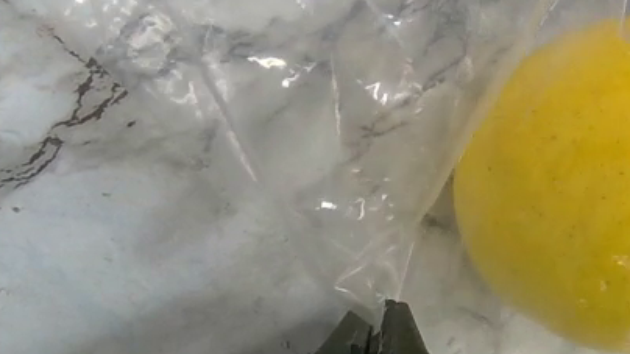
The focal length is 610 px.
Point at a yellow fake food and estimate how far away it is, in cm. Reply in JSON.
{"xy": [616, 215], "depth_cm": 12.5}
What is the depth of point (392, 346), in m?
0.11
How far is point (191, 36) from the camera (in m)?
0.13
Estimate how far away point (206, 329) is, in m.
0.13
